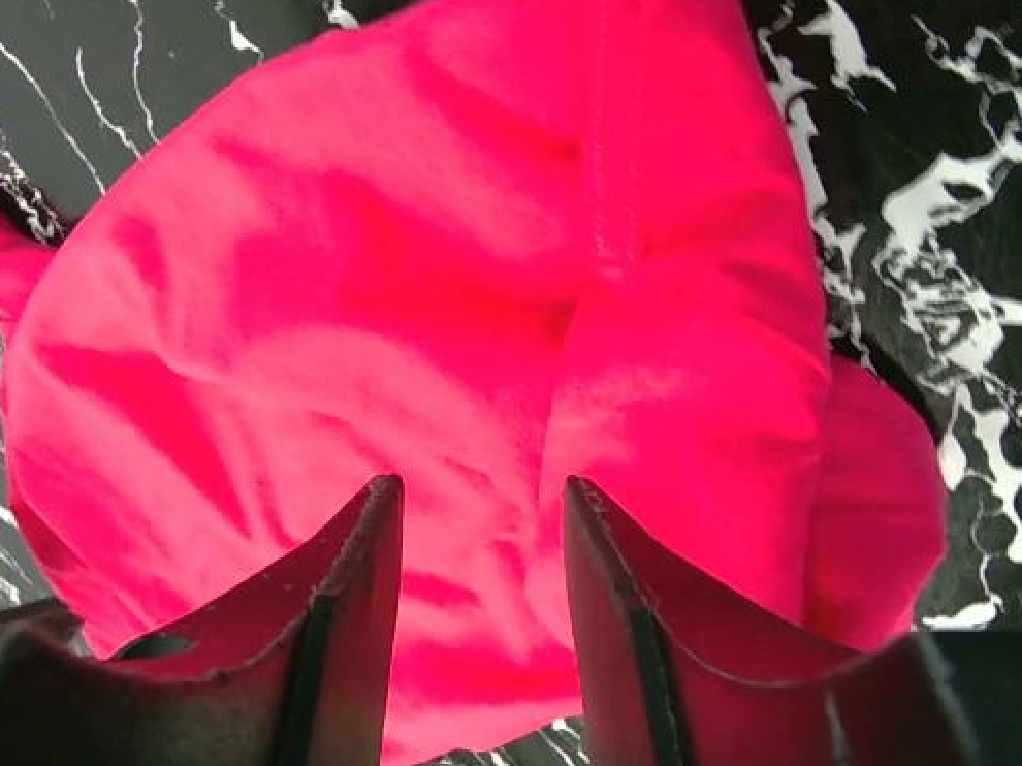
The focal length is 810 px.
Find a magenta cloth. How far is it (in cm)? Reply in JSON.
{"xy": [484, 248], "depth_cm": 20.7}
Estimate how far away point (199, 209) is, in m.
0.24
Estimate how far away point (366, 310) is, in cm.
22.6
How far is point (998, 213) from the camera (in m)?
0.17
